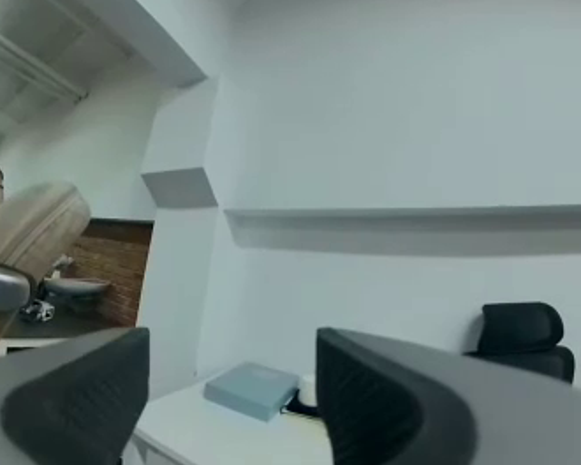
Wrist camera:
- What distance is the point at (261, 198) from the camera at?
- Roughly 1113 millimetres from the viewpoint.
- quick q: the point at (300, 157) farther from cam than the point at (39, 215)? Reply YES or NO.
- YES.
- What distance is the point at (423, 104) from the camera at?
- Roughly 987 millimetres.
- Between the point at (347, 196) and the point at (300, 157), what's the distance?
- Approximately 261 millimetres.
- how far away is the point at (189, 177) from the camera in this shot
- Estimated at 1074 millimetres.
- I want the one farther from the camera, the point at (27, 164) or the point at (347, 196).
- The point at (27, 164) is further.
- Tell me how far it is between the point at (39, 215) and the point at (27, 164).
- They're about 3948 millimetres apart.
